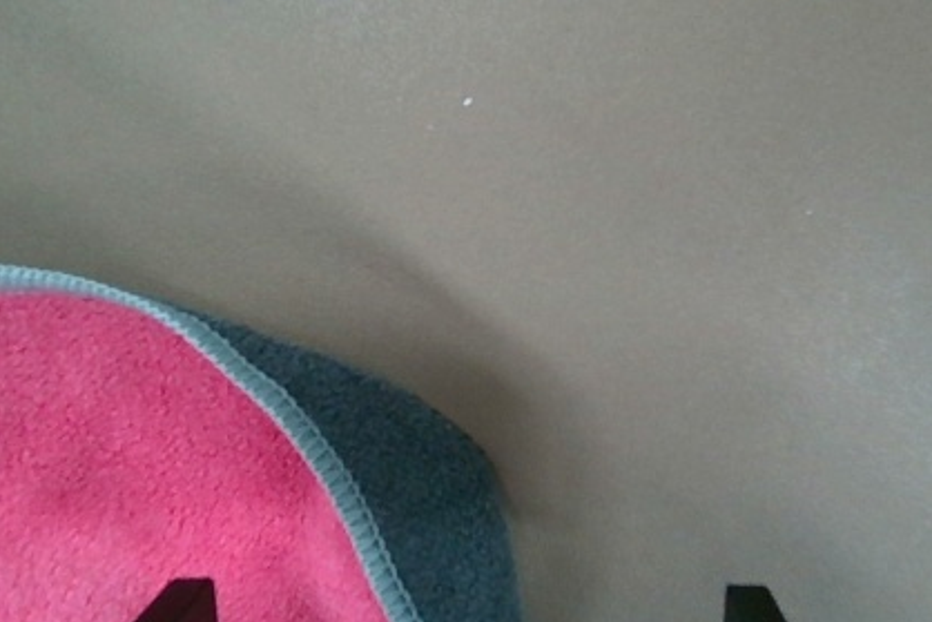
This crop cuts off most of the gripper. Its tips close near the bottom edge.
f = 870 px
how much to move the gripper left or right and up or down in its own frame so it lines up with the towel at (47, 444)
left 8.9 cm, then up 2.6 cm
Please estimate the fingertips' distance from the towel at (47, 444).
about 9.4 cm
